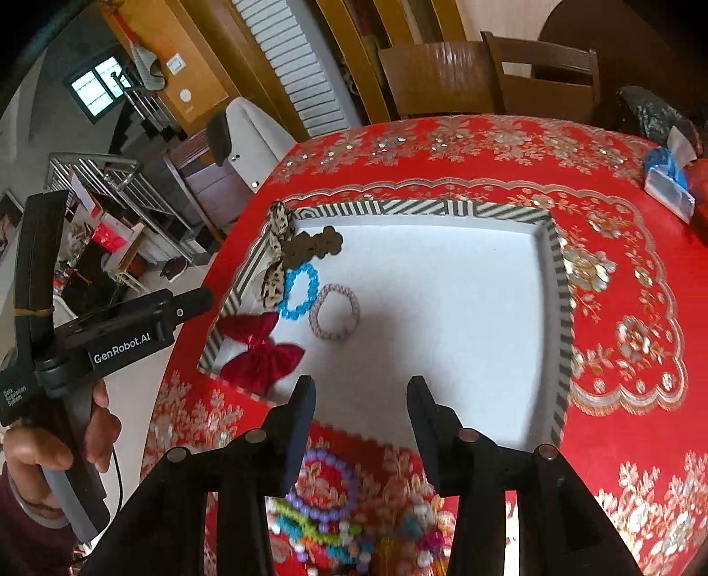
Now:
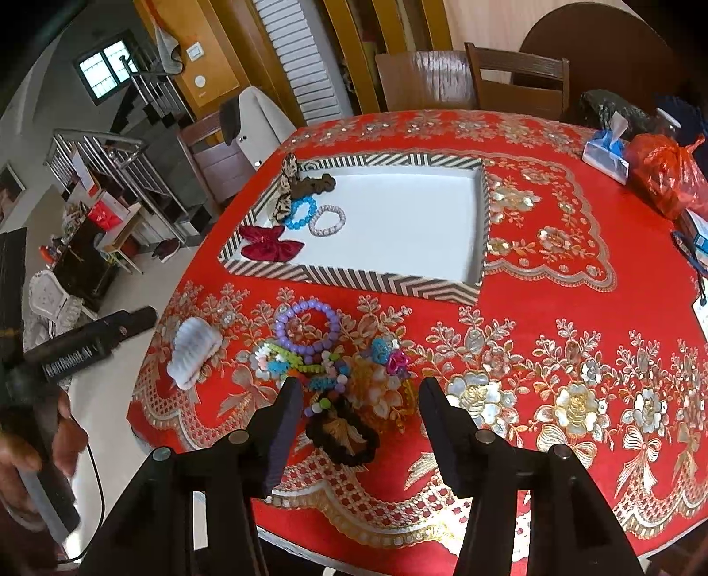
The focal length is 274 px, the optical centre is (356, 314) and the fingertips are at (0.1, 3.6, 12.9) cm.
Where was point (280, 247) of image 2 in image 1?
[273, 356]
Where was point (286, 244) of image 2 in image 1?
[281, 351]
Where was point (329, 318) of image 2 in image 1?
[346, 480]
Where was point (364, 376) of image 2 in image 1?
[391, 553]
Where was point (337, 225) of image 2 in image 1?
[348, 324]
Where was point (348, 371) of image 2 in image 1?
[372, 548]
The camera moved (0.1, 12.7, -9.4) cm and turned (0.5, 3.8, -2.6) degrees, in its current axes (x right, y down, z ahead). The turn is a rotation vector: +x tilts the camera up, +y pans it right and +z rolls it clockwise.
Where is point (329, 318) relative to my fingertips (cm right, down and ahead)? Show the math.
Match in image 1: (346, 480)
Lens distortion: too large to triangulate
Estimated depth ~ 27.9 cm
Right of the camera = (x - centre x) * depth / focal length = (329 - 356) * 27.9 / 274 = -2.7 cm
Down from the camera = (y - centre y) * depth / focal length = (318 - 314) * 27.9 / 274 = 0.4 cm
From the fingertips = (right, down, depth) - fingertips = (-2.7, 0.4, 27.9) - (0.1, 3.6, 12.9) = (-2.8, -3.2, 15.0) cm
Between the fingers? no
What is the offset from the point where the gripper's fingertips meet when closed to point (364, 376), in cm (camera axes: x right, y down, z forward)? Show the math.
Match in image 1: (391, 553)
Lens distortion: too large to triangulate
Estimated depth ~ 24.3 cm
Right of the camera = (x - centre x) * depth / focal length = (364 - 356) * 24.3 / 274 = 0.7 cm
Down from the camera = (y - centre y) * depth / focal length = (376 - 314) * 24.3 / 274 = 5.5 cm
From the fingertips = (right, down, depth) - fingertips = (0.7, 5.5, 24.3) - (0.1, 3.6, 12.9) = (0.6, 1.9, 11.4) cm
Between the fingers? no
